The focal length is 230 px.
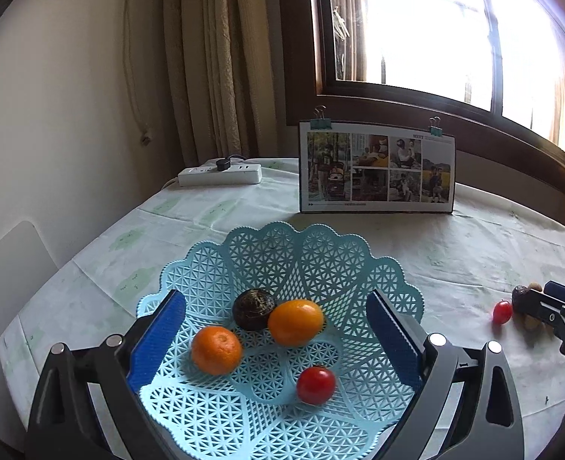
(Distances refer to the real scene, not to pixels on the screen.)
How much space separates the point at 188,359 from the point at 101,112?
2.376ft

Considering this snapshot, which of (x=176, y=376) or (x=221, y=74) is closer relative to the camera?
(x=176, y=376)

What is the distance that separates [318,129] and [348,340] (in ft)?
0.946

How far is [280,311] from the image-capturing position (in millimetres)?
172

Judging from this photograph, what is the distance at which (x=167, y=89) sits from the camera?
0.657 m

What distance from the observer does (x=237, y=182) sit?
469 millimetres

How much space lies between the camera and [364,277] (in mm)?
201

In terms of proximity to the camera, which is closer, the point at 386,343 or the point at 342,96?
the point at 386,343

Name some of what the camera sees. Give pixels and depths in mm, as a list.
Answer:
- tomato [316,385]: 131 mm
- basket [265,249]: 238 mm

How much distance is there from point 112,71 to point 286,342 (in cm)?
83.3

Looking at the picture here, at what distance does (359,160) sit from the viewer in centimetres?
33.7

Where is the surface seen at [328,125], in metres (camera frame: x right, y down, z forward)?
(0.072, -0.158, 0.323)

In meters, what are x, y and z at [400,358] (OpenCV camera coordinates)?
(0.046, 0.050, 0.072)

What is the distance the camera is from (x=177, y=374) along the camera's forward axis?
0.134m

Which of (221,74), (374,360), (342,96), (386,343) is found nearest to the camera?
(386,343)

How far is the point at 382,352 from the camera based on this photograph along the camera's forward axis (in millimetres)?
148

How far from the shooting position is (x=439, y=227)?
1.039ft

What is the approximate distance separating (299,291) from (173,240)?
20.3 cm
